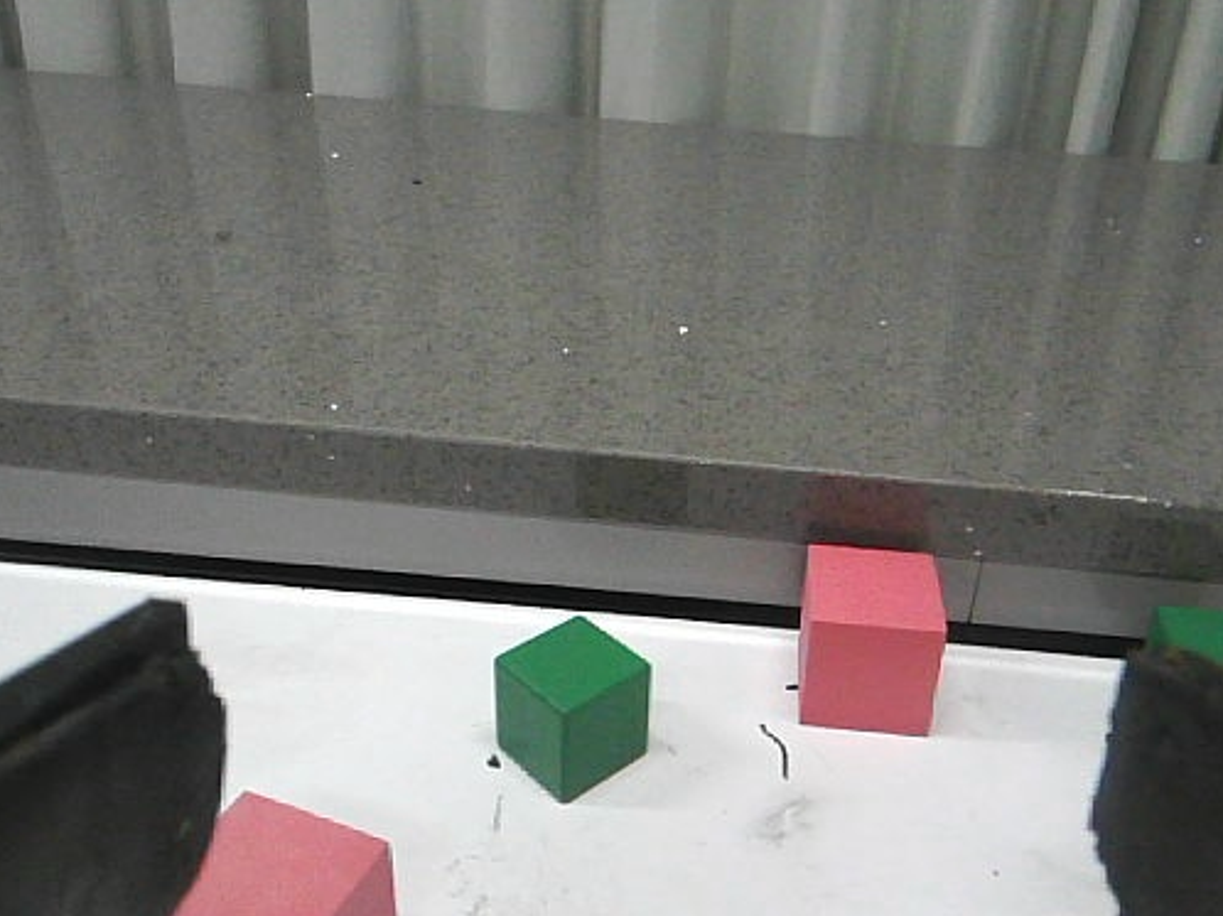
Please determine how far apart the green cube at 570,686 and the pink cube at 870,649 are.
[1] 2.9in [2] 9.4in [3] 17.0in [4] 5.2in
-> 4
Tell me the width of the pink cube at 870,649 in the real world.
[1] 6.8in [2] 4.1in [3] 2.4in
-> 3
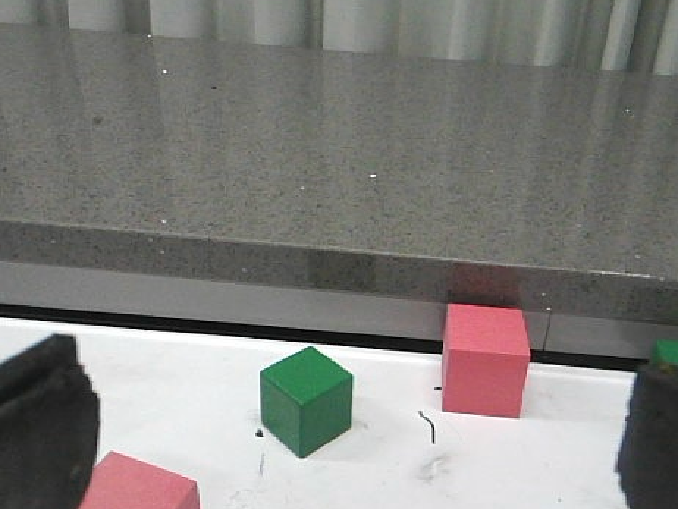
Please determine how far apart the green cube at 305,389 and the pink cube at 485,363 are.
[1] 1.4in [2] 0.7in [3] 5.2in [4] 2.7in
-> 3
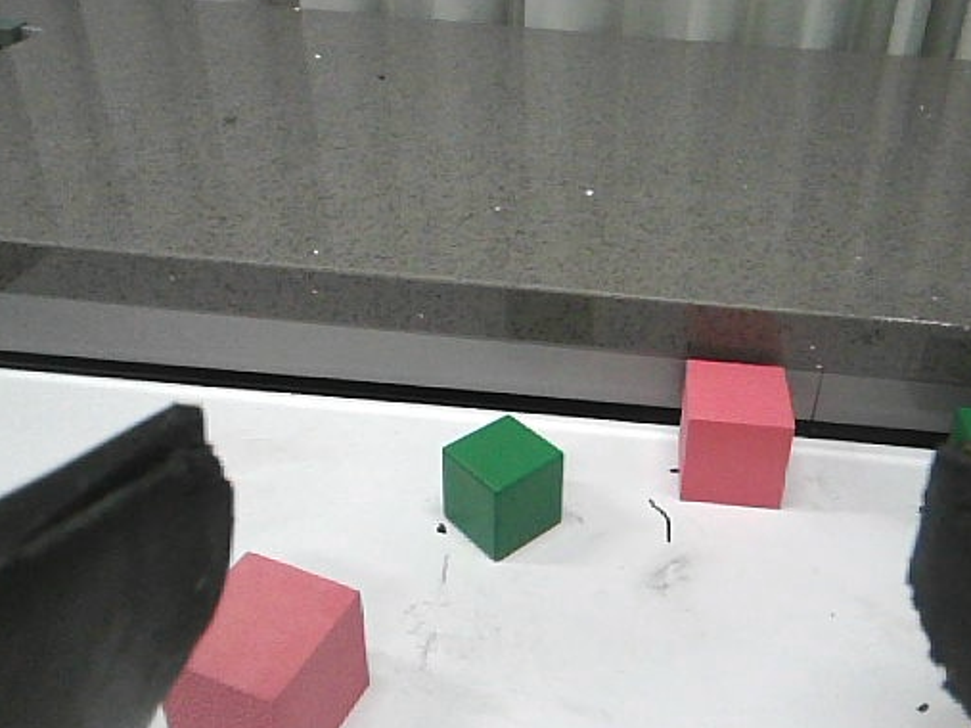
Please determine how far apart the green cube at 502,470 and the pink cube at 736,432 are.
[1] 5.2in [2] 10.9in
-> 1
